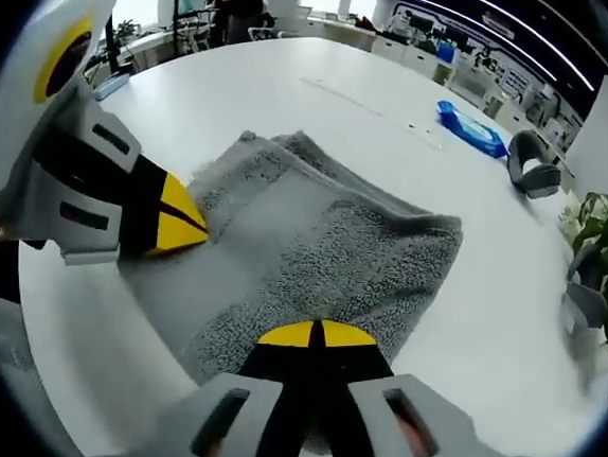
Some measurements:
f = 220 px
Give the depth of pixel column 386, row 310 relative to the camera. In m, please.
0.114
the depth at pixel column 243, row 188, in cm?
15.9
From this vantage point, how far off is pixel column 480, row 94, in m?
1.459
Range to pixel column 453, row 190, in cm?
23.0
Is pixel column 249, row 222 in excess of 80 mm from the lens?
yes
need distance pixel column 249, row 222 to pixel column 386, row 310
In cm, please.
10.1
